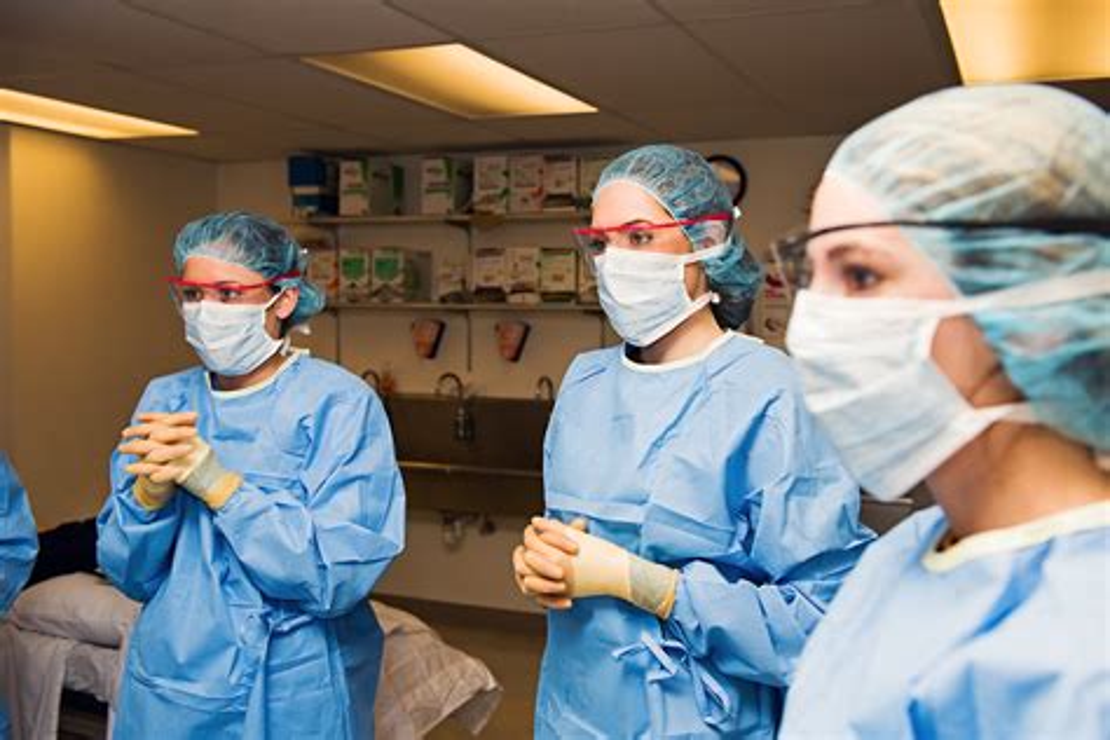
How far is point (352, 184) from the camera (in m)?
4.359
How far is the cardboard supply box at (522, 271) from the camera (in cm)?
421.5
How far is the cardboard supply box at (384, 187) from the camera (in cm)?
444.5
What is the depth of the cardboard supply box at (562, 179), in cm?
409.0
